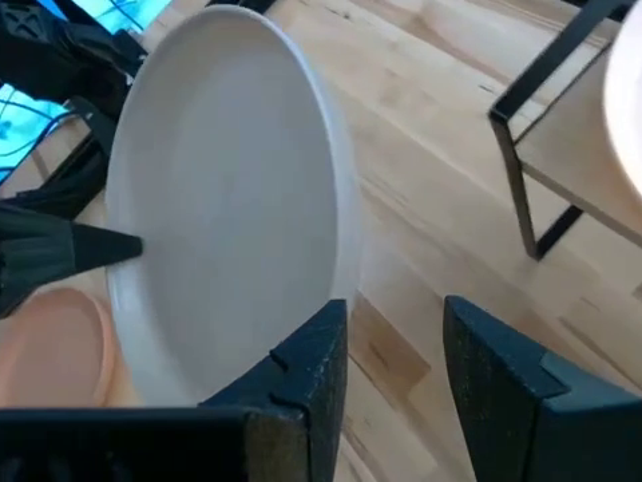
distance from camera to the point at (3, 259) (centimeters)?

about 22.4 cm

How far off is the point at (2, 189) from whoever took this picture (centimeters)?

about 69.3 cm

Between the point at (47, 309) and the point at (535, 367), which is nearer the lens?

the point at (535, 367)

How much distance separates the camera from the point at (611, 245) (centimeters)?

about 29.9 cm

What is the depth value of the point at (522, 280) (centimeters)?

about 31.9 cm

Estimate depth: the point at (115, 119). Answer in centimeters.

about 55.1 cm

